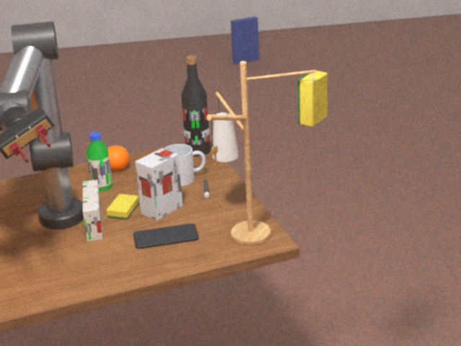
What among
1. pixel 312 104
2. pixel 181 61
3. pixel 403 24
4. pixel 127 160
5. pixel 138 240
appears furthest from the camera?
pixel 403 24

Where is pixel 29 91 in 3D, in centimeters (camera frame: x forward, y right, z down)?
(204.5, -47.9, -19.5)

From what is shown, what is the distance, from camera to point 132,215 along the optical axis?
2286mm

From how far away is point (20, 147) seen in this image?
1896 millimetres

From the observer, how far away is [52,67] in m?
2.118

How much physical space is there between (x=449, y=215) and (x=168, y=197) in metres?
1.600

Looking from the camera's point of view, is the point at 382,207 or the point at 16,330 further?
the point at 382,207

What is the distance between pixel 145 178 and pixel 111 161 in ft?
0.963

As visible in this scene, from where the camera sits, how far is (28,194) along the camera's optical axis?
2419 millimetres

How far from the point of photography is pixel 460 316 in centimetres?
288.9

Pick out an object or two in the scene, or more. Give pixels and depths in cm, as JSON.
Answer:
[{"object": "bottle", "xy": [195, 110], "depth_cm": 250.9}, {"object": "sponge", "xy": [312, 98], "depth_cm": 198.2}]

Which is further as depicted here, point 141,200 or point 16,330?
point 16,330

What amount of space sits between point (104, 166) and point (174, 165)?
0.805 feet

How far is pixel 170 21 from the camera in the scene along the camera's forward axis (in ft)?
18.186

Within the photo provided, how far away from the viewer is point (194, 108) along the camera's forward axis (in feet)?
8.222

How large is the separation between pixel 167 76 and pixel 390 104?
1.319m

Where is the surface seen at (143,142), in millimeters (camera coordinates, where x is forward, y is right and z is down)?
(4221, -426, -150)

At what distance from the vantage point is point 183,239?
215.3cm
